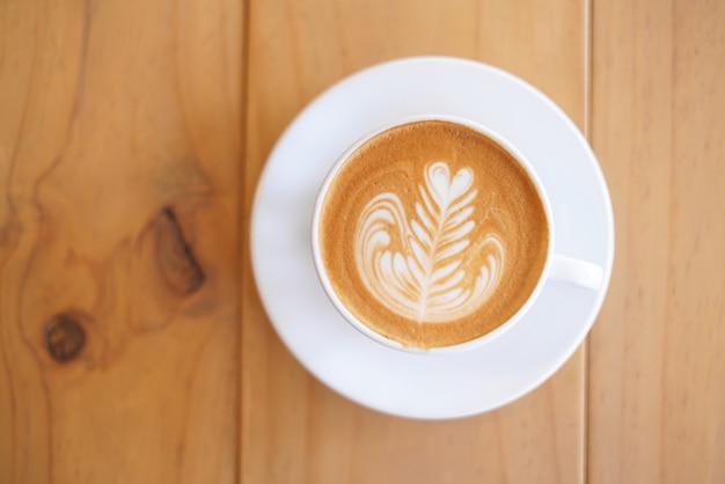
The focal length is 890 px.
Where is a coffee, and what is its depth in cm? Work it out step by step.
Pixel: (433, 234)
Edges: (322, 202), (542, 266)
Apparent size = sqrt((542 - 322)^2 + (266 - 202)^2) = 229 px
Actual size ≈ 9.3 cm
Depth = focal length * actual size / apparent size = 890 * 9.3 / 229 = 36.1 cm
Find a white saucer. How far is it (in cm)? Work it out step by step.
Pixel: (383, 363)
Edges: (390, 411), (467, 60)
Apparent size = sqrt((467 - 390)^2 + (411 - 60)^2) = 359 px
Actual size ≈ 15.1 cm
Depth = focal length * actual size / apparent size = 890 * 15.1 / 359 = 37.4 cm
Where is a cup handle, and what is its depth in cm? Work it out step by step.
Pixel: (576, 272)
Edges: (551, 264), (601, 279)
Apparent size = sqrt((601 - 551)^2 + (279 - 264)^2) = 52 px
Actual size ≈ 2.1 cm
Depth = focal length * actual size / apparent size = 890 * 2.1 / 52 = 35.9 cm
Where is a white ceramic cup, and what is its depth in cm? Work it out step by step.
Pixel: (548, 272)
Edges: (312, 221), (601, 270)
Apparent size = sqrt((601 - 312)^2 + (270 - 221)^2) = 293 px
Actual size ≈ 11.7 cm
Depth = focal length * actual size / apparent size = 890 * 11.7 / 293 = 35.5 cm
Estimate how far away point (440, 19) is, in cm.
40.6
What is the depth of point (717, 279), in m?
0.412
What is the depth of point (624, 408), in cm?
41.3
